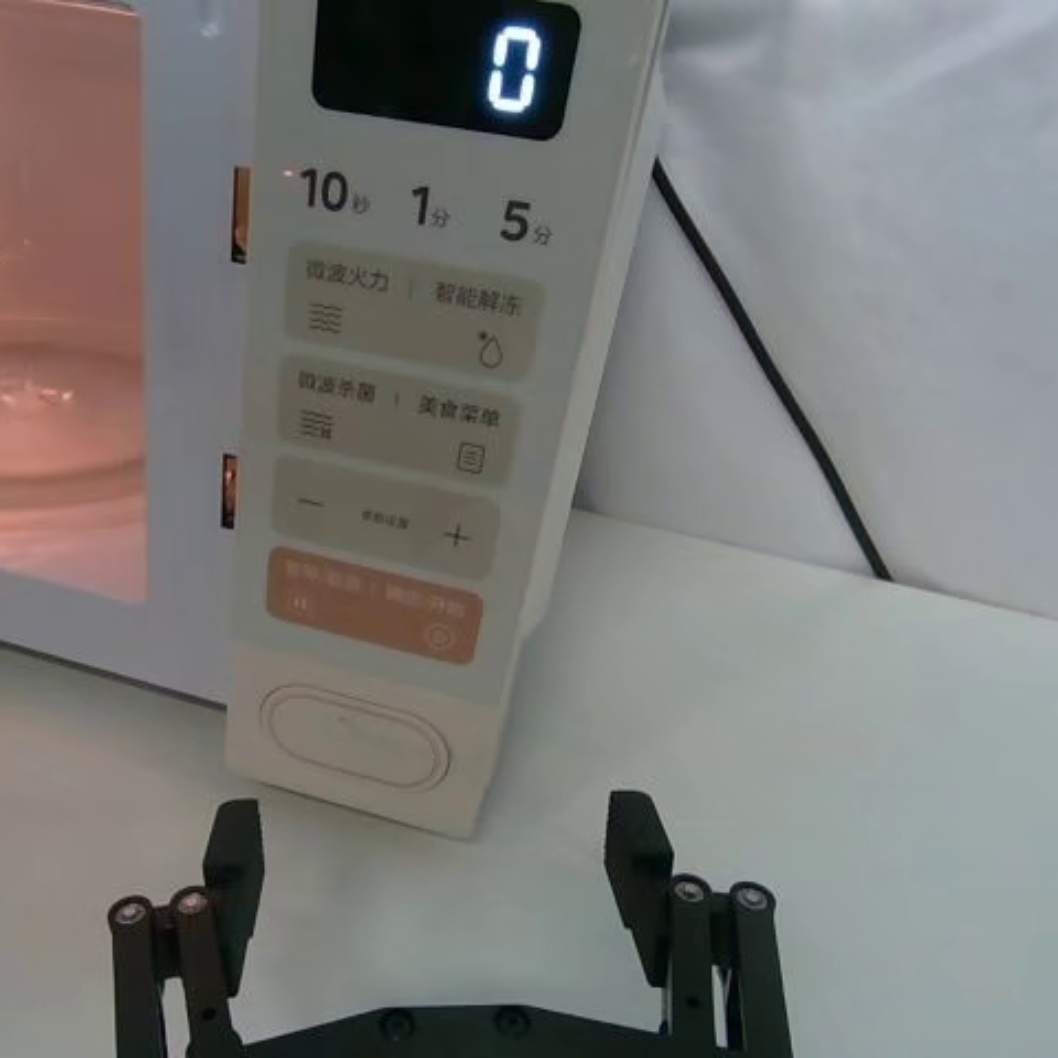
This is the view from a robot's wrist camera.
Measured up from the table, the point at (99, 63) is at 20.8 cm.
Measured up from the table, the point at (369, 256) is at 17.8 cm.
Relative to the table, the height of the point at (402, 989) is 0.0 cm.
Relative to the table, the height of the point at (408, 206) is 19.0 cm.
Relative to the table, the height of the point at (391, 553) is 10.6 cm.
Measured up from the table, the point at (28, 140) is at 16.2 cm.
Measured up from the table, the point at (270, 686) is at 5.3 cm.
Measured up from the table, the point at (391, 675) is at 6.8 cm.
